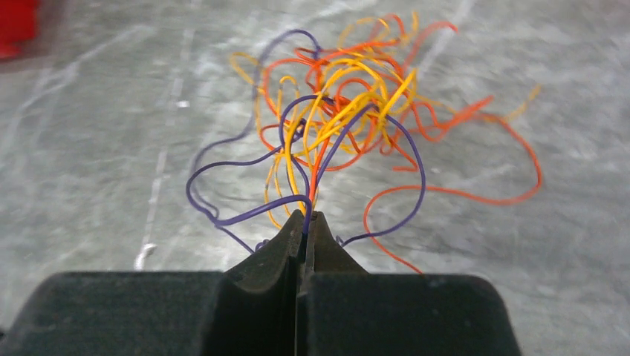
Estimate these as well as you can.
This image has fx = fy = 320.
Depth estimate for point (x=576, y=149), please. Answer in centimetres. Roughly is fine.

It's roughly 20 cm from the lens.

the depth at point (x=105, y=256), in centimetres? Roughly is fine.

It's about 28 cm away.

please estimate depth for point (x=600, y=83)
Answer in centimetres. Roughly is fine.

About 19 cm from the camera.

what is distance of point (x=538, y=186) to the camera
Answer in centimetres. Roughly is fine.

The camera is 20 cm from point (x=538, y=186).

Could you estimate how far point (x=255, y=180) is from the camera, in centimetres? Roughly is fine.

Roughly 25 cm.

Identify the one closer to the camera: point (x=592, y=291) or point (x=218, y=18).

Point (x=592, y=291) is closest.

